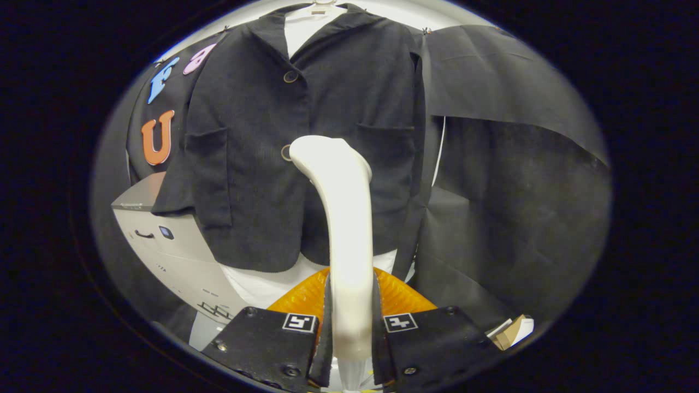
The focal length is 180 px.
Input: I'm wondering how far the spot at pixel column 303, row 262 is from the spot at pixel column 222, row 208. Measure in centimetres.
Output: 14.9 cm
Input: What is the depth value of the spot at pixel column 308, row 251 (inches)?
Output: 9.1 in
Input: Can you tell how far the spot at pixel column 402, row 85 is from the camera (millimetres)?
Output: 193 mm
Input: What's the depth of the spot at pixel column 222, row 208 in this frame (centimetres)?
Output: 18.4 cm
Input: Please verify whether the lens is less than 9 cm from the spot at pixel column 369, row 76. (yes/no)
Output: no
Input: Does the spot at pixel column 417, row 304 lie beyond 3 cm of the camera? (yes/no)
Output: yes
